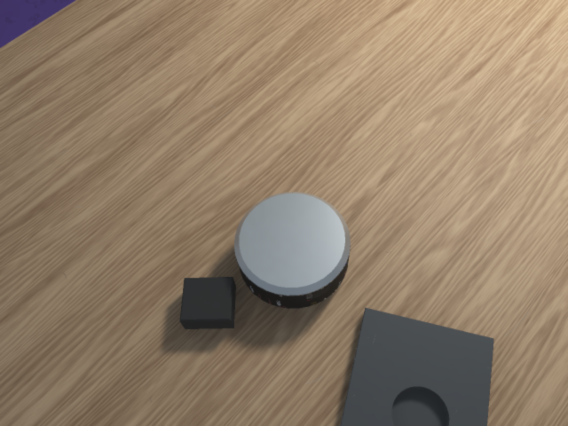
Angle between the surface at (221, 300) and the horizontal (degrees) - 0 deg
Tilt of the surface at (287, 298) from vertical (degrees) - 2 deg
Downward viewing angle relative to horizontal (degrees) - 59 deg
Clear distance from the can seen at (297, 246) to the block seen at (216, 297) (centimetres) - 0.7 cm
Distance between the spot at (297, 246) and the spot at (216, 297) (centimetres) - 6.9 cm
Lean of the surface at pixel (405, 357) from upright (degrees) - 90 deg
